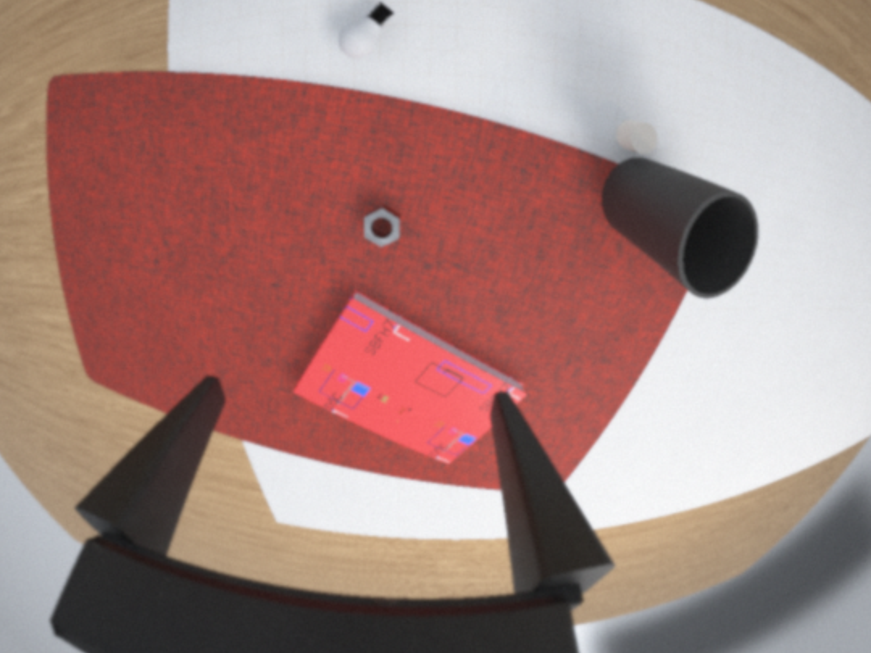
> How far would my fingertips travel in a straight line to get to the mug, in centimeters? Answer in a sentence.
The distance from the fingertips to the mug is 19.5 cm.
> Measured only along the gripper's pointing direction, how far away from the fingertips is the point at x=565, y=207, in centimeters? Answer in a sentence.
The remaining forward travel before the fingers are even with the point at x=565, y=207 is 17.9 cm.
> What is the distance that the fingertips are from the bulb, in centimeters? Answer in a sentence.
The gap between the jaw tips and the bulb is about 21.9 cm.
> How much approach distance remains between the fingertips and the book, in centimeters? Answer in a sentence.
Along the gripper's pointing direction, the book lies ahead of the fingertips by 16.2 cm.
